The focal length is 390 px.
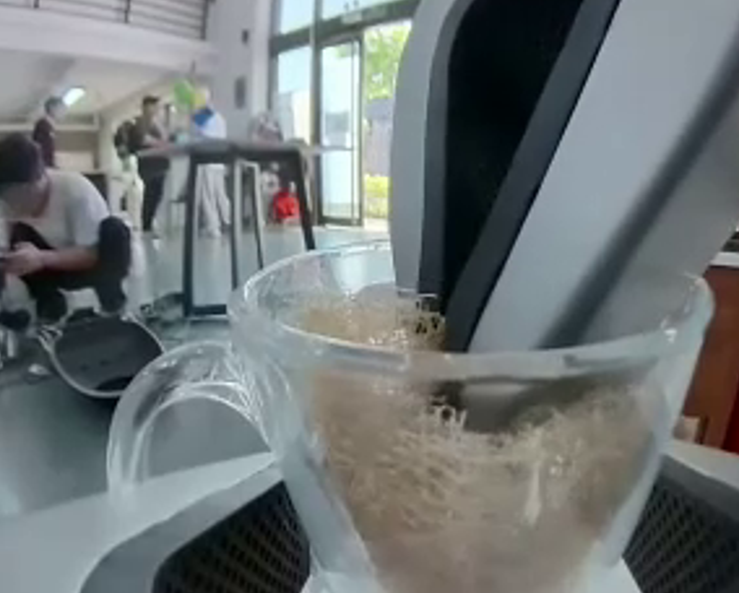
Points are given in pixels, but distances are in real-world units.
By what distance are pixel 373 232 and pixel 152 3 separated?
4.706 metres

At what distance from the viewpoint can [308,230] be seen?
5.676 ft

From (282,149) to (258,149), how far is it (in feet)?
0.301

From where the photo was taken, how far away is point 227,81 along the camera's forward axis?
5.337 meters

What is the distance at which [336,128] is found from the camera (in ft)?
15.565

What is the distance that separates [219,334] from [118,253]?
587 mm

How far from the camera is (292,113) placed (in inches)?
200.79

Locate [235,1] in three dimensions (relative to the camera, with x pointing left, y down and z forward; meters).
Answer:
(2.215, -4.276, 4.976)

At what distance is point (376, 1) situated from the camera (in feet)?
13.048

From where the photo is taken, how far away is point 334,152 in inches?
190.92

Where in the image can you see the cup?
(467, 373)

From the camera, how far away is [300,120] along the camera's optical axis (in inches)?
198.76

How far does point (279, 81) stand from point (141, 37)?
2.087 m

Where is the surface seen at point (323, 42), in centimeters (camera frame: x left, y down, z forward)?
(71.6, -323.3, 454.9)

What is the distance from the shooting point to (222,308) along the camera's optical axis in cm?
186.9
